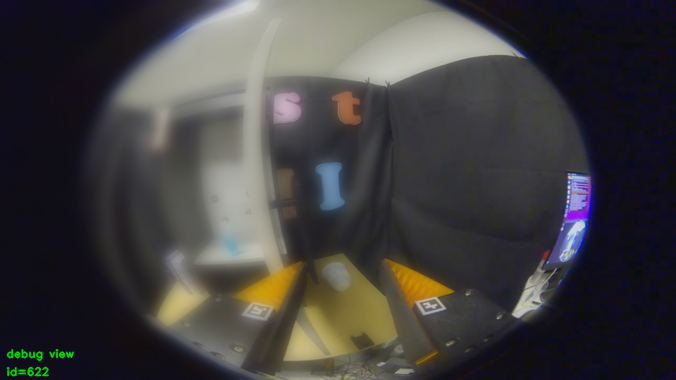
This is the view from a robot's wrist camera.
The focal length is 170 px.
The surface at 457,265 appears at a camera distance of 662 mm.
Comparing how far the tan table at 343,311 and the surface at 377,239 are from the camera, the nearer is the tan table at 343,311.
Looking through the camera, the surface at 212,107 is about 397 mm away.
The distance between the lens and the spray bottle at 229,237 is 479 mm.
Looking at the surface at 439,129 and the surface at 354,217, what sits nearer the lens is the surface at 439,129.
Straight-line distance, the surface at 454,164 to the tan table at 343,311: 887 mm.
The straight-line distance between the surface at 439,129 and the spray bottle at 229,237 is 1072 mm.
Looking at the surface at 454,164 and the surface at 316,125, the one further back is the surface at 316,125.
